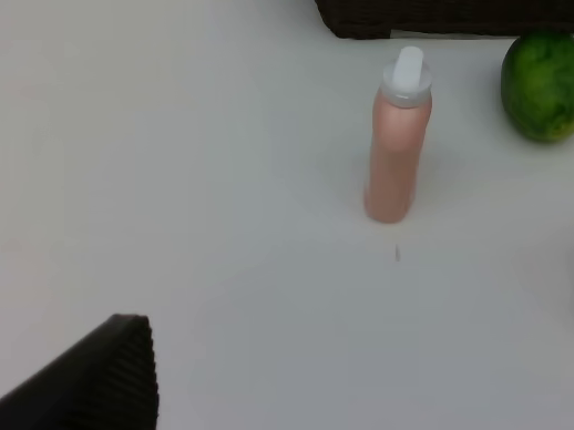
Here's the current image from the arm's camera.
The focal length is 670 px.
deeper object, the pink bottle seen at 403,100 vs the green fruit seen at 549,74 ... the green fruit
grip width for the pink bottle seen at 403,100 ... 3cm
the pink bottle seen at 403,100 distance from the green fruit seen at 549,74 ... 14cm
